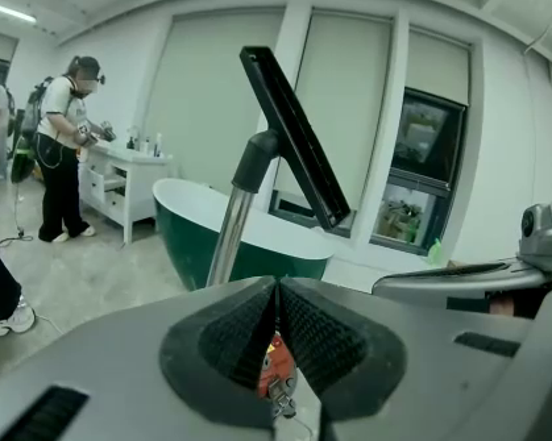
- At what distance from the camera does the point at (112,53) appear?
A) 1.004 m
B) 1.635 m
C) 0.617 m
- B)
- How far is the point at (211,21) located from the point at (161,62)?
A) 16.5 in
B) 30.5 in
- B)
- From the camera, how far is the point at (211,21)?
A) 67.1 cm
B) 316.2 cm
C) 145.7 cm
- C)
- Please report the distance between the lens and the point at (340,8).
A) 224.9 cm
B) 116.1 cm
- B)
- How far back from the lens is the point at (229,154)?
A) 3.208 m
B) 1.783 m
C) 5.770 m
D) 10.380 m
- B)
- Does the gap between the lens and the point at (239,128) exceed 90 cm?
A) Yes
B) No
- A)
